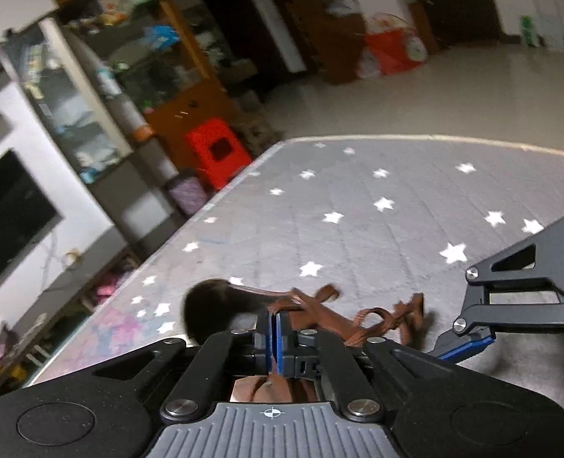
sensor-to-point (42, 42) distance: 1.2 m
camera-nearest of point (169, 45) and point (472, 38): point (169, 45)
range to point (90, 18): 1.6 m
